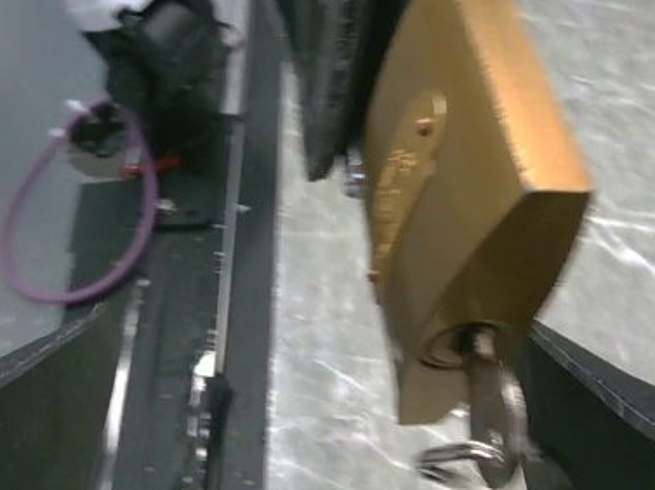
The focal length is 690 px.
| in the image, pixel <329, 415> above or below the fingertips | below |
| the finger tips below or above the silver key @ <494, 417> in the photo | above |
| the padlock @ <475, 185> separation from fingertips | 7.0 centimetres |
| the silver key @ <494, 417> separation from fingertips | 5.6 centimetres |
